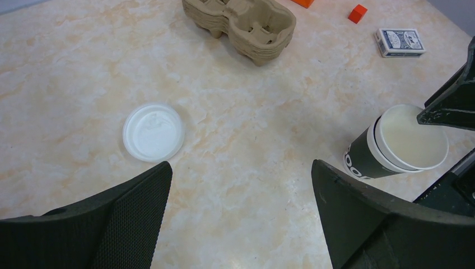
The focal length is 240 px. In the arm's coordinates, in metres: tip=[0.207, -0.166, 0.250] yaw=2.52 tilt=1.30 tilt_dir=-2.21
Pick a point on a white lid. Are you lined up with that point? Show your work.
White lid: pixel (154, 131)
Where the gripper would land, going straight down: (228, 213)
Offset right in the image: about -0.122 m
Offset up in the image: about 0.118 m
Image right, in the arm's axes = (cos(yaw), sin(yaw)) = (cos(2.52), sin(2.52)) = (-0.813, 0.582)
Image up, in the arm's axes = (-sin(yaw), cos(yaw)) = (-0.582, -0.813)
Move = offset right * image right + offset up * image up = -0.122 * (-0.813, 0.582) + 0.118 * (-0.582, -0.813) = (0.031, -0.167) m
Goal = tip + move = (0.207, -0.166) + (0.031, -0.167) = (0.238, -0.333) m
Distance to move = sqrt(0.031^2 + (-0.167)^2) = 0.170 m
Lined up (within 0.02 m)? 0.170 >= 0.02, so no
